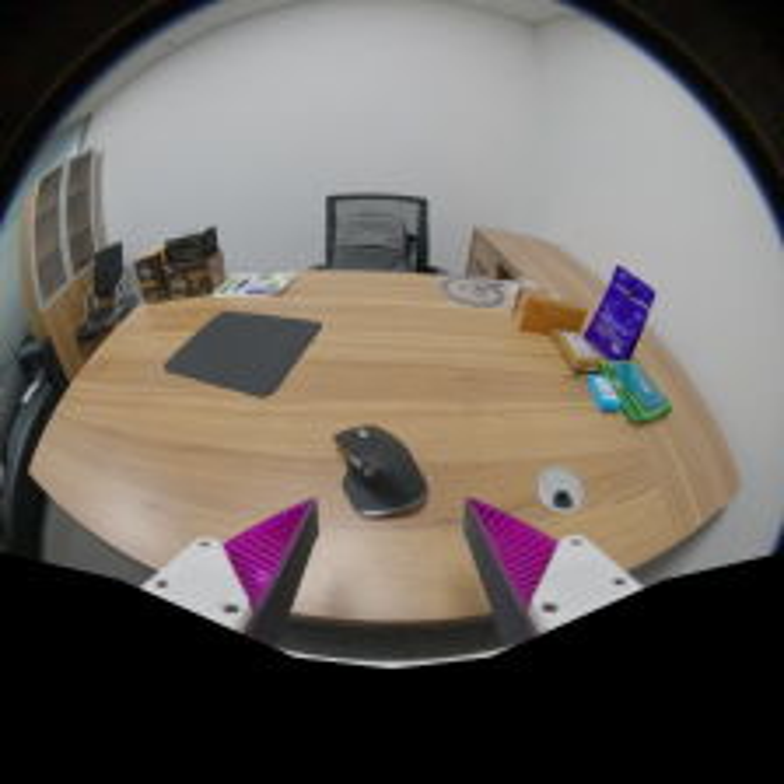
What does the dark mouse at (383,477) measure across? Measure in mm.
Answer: ~75 mm
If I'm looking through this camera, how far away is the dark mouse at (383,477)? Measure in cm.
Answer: ~29 cm
